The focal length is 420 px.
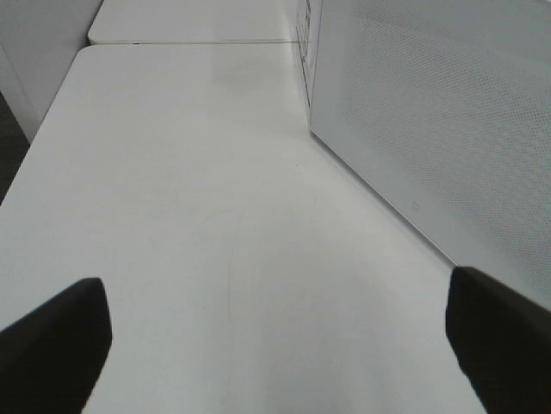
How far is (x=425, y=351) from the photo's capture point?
350 millimetres

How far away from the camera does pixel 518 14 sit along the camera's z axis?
259 mm

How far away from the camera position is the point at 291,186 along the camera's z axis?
1.562 ft

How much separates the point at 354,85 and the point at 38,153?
14.83 inches

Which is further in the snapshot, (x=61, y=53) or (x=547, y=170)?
(x=61, y=53)

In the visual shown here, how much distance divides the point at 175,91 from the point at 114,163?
0.501 ft

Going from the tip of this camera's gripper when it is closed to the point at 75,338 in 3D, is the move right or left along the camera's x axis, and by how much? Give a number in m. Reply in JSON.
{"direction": "left", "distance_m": 0.047}

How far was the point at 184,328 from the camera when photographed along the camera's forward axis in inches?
14.25

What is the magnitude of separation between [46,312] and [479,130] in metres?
0.307

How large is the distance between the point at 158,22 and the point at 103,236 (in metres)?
0.453

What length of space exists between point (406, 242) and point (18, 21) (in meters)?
0.516

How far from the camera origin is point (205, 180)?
0.482m

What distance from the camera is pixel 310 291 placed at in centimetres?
38.7

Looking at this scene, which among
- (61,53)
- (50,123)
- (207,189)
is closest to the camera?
(207,189)

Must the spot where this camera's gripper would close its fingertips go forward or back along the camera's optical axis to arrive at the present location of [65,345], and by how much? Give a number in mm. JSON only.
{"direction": "back", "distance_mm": 23}

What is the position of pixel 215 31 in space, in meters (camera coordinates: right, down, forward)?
(-0.098, -0.262, 0.716)

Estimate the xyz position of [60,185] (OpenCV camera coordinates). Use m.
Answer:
(-0.237, -0.003, 0.476)

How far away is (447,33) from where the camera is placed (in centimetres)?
30.8

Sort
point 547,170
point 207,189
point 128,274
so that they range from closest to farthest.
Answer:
point 547,170, point 128,274, point 207,189

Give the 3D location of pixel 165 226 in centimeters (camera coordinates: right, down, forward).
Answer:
(-11.1, 3.9, 43.7)

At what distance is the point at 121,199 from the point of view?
0.462m

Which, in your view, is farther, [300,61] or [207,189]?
[300,61]

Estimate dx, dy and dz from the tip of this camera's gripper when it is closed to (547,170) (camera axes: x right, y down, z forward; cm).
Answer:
(17.9, -4.3, 16.1)

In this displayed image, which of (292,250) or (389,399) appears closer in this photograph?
(389,399)

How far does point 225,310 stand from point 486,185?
237 mm

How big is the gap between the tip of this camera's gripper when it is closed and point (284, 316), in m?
0.261

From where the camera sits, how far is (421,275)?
0.399m
